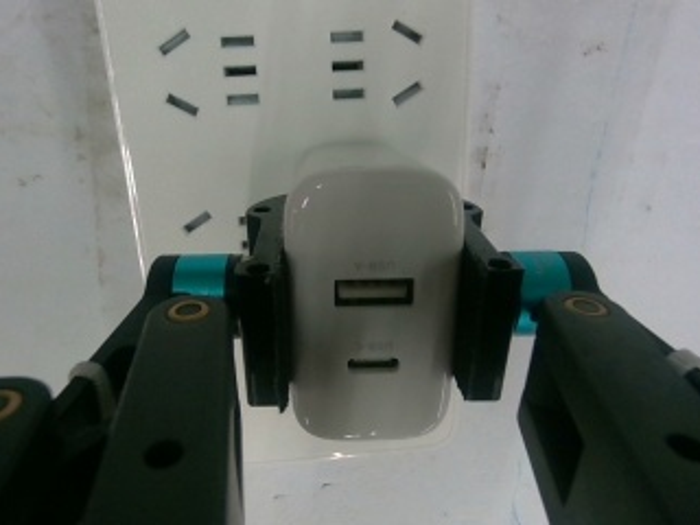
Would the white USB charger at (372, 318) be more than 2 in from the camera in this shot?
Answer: yes
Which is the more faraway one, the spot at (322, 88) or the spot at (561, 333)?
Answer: spot at (322, 88)
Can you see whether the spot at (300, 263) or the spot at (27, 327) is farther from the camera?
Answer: spot at (27, 327)
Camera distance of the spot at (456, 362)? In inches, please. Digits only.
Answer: 3.0
